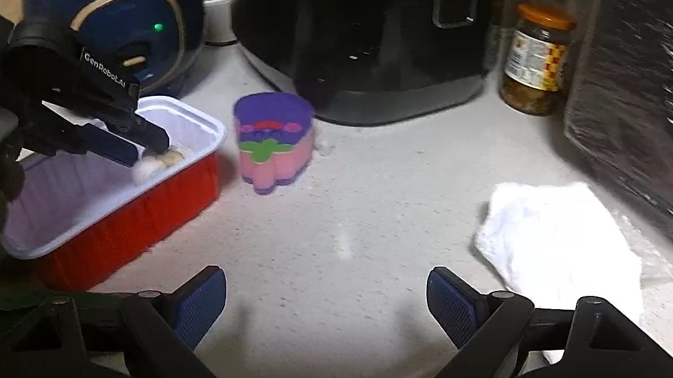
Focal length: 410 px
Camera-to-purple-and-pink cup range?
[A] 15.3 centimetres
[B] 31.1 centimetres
[B]
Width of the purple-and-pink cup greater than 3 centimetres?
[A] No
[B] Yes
[B]
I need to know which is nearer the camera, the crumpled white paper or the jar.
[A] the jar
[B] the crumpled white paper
[B]
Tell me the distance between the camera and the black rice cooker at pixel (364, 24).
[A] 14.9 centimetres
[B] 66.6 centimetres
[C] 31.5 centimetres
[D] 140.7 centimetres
[C]
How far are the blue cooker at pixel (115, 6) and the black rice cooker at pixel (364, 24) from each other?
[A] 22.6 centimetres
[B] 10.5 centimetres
[A]
